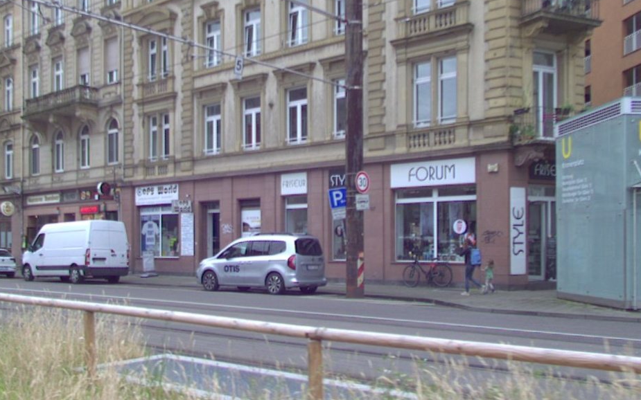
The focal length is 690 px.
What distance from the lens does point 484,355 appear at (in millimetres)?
8930

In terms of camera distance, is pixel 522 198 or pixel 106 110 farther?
pixel 106 110

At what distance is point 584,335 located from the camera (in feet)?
35.6

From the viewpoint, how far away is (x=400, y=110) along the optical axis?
23.3 meters

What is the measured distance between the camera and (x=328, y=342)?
9.82 meters

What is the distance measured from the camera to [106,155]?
110ft

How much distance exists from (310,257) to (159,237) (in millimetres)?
12300

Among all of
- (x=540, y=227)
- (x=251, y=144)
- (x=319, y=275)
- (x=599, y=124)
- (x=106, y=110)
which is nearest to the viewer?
(x=599, y=124)

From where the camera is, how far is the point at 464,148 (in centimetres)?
2169

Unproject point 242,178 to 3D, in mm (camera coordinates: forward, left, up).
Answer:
(27419, 3123, 827)

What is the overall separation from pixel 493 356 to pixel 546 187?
1510 centimetres

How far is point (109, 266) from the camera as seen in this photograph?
26417mm

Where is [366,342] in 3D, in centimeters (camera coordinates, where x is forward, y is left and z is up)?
(986, -65, -198)

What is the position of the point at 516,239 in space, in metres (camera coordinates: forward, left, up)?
(20.91, -5.68, -1.16)

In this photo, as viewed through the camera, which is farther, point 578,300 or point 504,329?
point 578,300

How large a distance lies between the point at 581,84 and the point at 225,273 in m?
12.5

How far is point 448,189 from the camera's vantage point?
24970mm

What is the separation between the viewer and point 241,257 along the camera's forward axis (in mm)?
21048

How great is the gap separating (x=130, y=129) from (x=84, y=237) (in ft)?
24.8

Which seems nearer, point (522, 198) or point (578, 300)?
point (578, 300)

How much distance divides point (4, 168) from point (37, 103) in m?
6.59

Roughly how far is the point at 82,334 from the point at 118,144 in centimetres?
2646

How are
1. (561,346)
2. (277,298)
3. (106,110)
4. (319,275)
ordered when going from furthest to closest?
(106,110)
(319,275)
(277,298)
(561,346)
